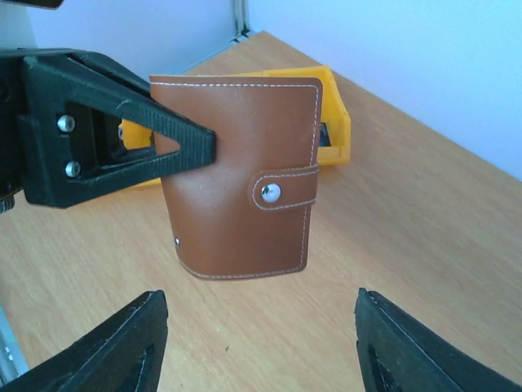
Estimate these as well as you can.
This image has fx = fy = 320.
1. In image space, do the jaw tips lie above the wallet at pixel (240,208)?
No.
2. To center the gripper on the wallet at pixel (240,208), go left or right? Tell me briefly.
Left, that's it.
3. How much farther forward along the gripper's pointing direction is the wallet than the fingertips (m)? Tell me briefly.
About 0.071 metres along the axis.
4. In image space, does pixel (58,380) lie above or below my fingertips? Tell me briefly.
In the picture, pixel (58,380) is below the fingertips.
